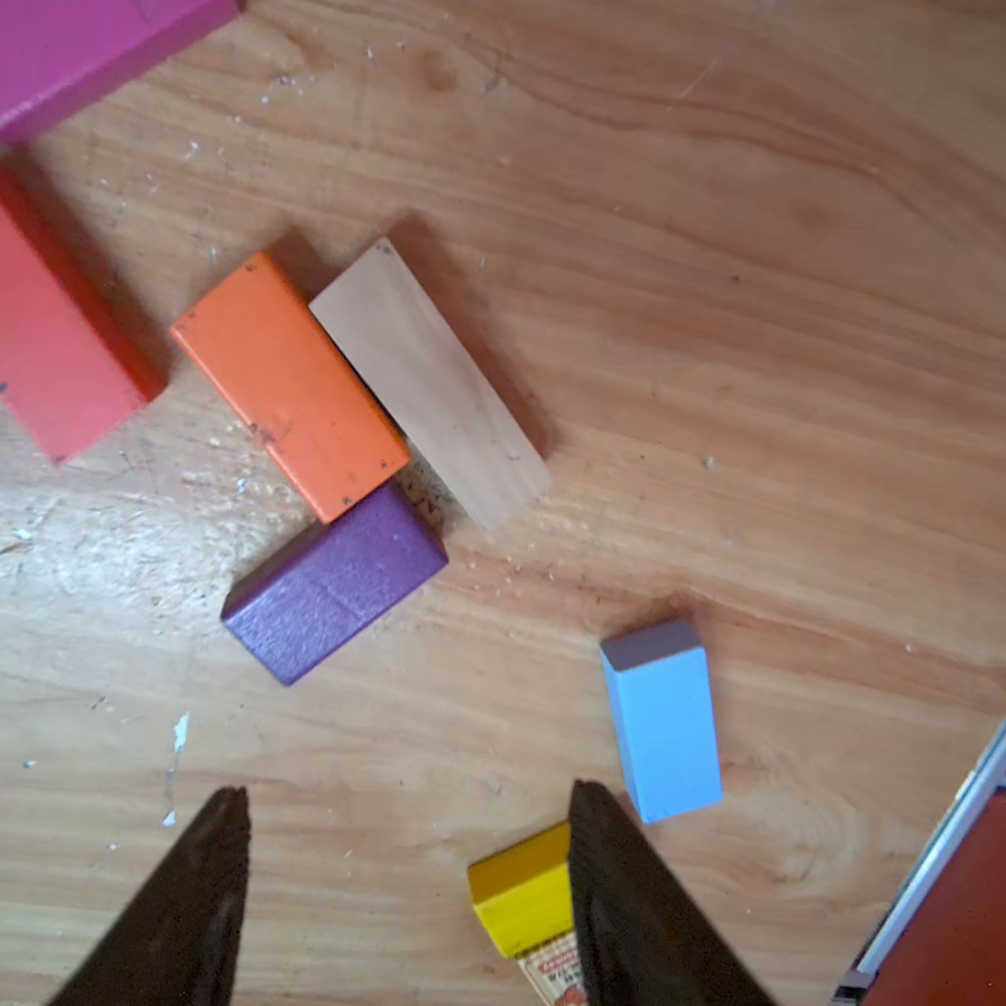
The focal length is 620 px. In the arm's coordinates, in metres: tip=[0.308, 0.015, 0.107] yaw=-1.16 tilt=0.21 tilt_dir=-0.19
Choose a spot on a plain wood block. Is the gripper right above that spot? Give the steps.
Plain wood block: at (430, 383)
Going straight down, the gripper lands at: (382, 578)
Offset right in the image ~ 0.013 m
Offset up in the image ~ 0.051 m
Image right, in the arm's axes = (cos(yaw), sin(yaw)) = (cos(-1.16), sin(-1.16)) = (0.399, -0.917)
Image up, in the arm's axes = (-sin(yaw), cos(yaw)) = (0.917, 0.399)
Move = offset right * image right + offset up * image up = 0.013 * (0.399, -0.917) + 0.051 * (0.917, 0.399) = (0.052, 0.008) m
New position = tip + move = (0.308, 0.015) + (0.052, 0.008) = (0.360, 0.023) m
Length of the move = sqrt(0.052**2 + 0.008**2) = 0.053 m
Lined up (within 0.02 m)? 0.053 >= 0.02, so no
